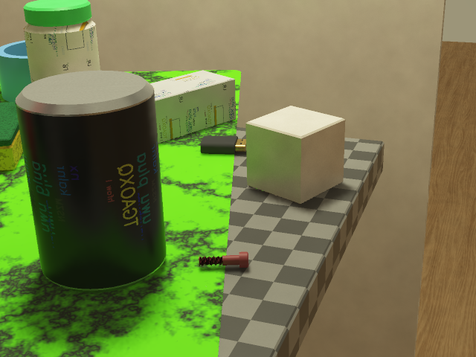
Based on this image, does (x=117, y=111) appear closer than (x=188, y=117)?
Yes

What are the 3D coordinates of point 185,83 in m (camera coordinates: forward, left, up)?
(0.647, 0.047, 0.085)

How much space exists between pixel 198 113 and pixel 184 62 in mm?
429

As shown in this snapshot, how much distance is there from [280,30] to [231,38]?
0.074m

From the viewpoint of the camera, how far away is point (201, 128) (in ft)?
2.125

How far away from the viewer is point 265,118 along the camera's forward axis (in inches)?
20.37

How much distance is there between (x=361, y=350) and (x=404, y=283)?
146 mm

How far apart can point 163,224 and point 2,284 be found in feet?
0.322

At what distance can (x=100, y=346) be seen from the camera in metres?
0.357

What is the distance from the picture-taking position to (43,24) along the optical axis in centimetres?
59.2

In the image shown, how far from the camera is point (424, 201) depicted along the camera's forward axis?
1004 millimetres

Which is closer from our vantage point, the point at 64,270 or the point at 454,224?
the point at 64,270

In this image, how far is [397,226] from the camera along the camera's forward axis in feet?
3.389

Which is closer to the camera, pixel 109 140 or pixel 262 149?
pixel 109 140

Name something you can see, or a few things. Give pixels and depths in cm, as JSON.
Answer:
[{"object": "cube", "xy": [295, 153], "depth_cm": 48.8}, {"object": "bolt", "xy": [226, 260], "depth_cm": 41.9}]

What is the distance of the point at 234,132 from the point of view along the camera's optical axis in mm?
642

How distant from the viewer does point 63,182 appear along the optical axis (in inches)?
14.65

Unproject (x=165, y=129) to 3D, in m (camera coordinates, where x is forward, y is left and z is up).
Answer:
(0.620, 0.063, 0.042)
